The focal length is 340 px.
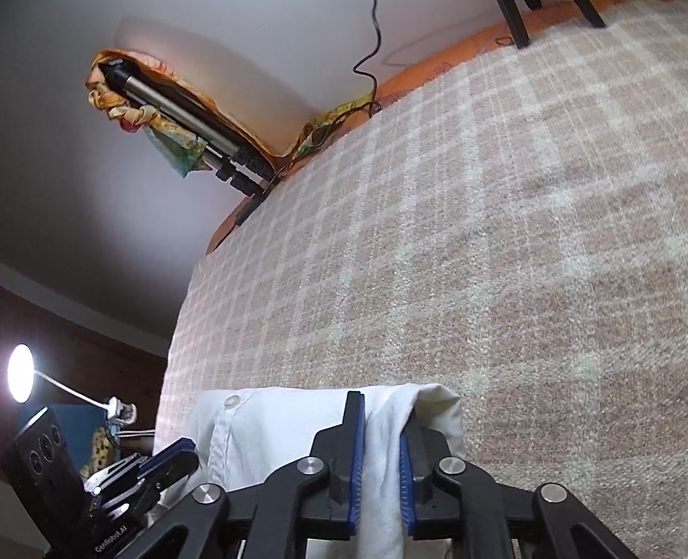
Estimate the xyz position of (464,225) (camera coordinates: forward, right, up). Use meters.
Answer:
(0.161, 0.059, 0.028)

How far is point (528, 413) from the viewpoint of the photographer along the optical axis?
9.7 centimetres

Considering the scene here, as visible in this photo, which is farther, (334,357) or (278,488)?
(334,357)

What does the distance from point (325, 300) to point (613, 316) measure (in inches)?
6.72

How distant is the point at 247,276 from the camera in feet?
1.194

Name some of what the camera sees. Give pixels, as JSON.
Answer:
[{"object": "small white cotton button-up shirt", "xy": [283, 425]}]

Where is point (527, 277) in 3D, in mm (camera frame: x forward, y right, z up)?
(122, 73, 2)

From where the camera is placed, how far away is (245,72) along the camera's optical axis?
0.353 metres

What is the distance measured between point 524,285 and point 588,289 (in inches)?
1.07

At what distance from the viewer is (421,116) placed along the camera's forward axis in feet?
0.805

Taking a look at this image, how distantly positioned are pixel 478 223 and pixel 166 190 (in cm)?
58.6

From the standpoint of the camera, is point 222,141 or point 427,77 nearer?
point 427,77

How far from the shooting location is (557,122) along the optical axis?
0.142 m

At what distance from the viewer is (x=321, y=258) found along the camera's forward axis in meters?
0.254

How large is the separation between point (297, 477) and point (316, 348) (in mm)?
141

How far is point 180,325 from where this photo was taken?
0.554 m

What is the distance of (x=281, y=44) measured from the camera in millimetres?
317

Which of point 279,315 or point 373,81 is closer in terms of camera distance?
point 279,315
